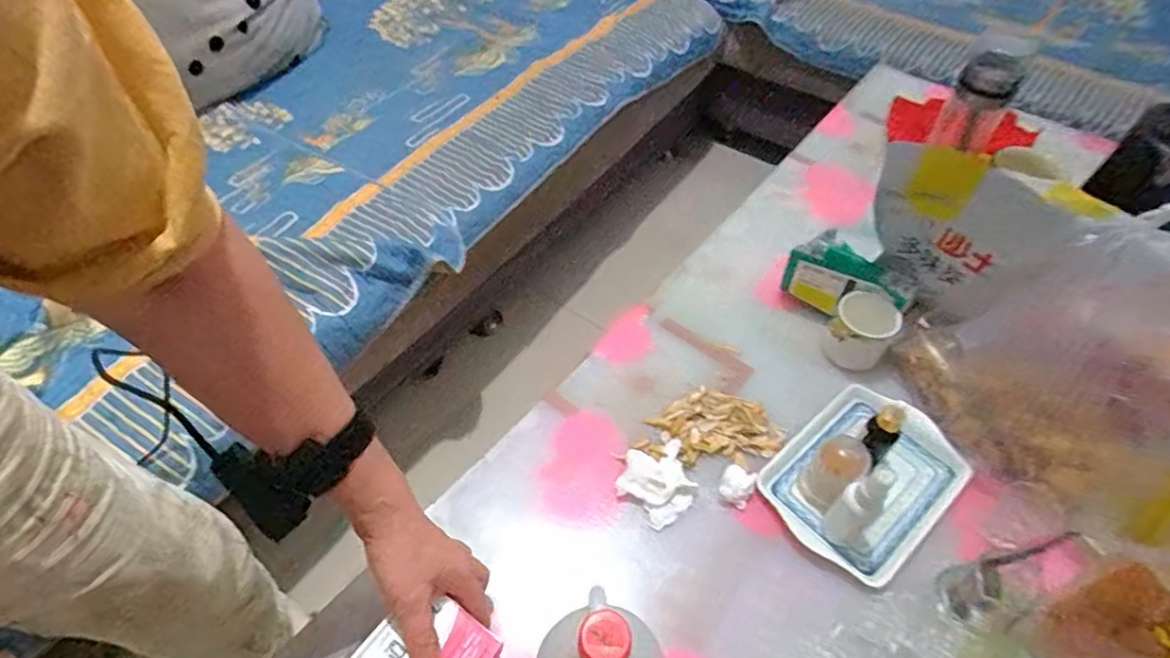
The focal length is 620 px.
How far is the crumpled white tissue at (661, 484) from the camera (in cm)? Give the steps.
Endpoints: (633, 448), (665, 528)
True size ≈ 8.4 cm
Apparent size = √((665 - 633)² + (528 - 448)²) = 86 px
Depth = focal length · true size / apparent size = 620 · 8.4 / 86 = 60.6 cm
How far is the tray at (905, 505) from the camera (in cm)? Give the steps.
Endpoints: (928, 417), (806, 548)
True size ≈ 17.8 cm
Apparent size = √((928 - 806)² + (548 - 417)²) = 179 px
Depth = focal length · true size / apparent size = 620 · 17.8 / 179 = 61.7 cm
